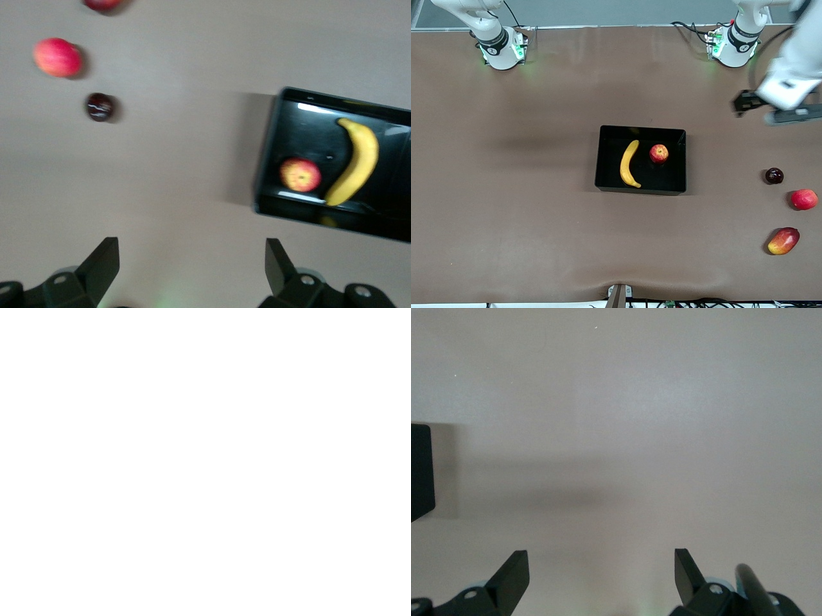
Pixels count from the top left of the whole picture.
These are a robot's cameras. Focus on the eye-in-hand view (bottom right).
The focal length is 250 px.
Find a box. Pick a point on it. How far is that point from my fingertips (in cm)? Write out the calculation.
Where the fingertips would meet: at (601, 553), depth ≈ 16.4 cm
Box: at (421, 472), depth ≈ 58.2 cm
Ahead = object depth - fingertip depth = 58.2 - 16.4 = 41.8 cm
Right of the fingertips ≈ -45.4 cm
Down from the fingertips ≈ -3.9 cm
Straight-line distance = sqrt(ahead^2 + right^2 + down^2) = sqrt(41.8^2 + (-45.4)^2 + (-3.9)^2) = 61.8 cm
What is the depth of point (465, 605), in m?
0.097
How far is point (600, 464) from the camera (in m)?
0.629
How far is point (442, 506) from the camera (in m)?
0.656
